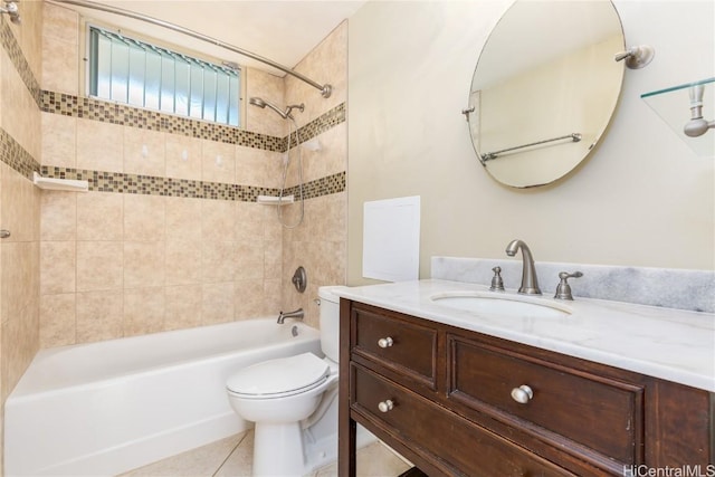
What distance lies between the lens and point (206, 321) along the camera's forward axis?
2.52 m

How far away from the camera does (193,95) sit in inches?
98.4

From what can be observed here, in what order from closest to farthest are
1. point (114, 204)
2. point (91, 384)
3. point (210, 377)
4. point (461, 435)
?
point (461, 435)
point (91, 384)
point (210, 377)
point (114, 204)

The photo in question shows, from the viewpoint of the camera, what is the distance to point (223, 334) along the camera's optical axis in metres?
2.52

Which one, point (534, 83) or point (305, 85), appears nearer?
point (534, 83)

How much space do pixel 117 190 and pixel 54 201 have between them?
325mm

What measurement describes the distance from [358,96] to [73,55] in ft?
5.84

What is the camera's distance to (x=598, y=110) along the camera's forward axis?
1000 mm

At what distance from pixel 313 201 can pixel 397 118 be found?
96cm

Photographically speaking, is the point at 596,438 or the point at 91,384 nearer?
the point at 596,438

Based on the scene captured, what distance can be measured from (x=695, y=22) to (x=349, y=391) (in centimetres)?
141

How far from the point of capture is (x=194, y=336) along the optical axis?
95.3 inches

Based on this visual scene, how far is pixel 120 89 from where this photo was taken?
2223mm

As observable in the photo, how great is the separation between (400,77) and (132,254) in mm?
2041

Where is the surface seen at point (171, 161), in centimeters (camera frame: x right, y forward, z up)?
(-133, 238, 55)

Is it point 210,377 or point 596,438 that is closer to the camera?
point 596,438

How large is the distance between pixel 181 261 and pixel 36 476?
131cm

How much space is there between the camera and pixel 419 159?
161 centimetres

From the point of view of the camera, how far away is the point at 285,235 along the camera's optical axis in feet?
9.26

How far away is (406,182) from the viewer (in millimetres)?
1687

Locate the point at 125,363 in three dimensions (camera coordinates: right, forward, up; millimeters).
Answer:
(-1504, 2154, -812)

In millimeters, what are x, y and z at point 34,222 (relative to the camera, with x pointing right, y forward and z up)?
(-1777, 1824, 86)

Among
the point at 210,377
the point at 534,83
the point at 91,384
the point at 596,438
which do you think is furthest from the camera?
the point at 210,377
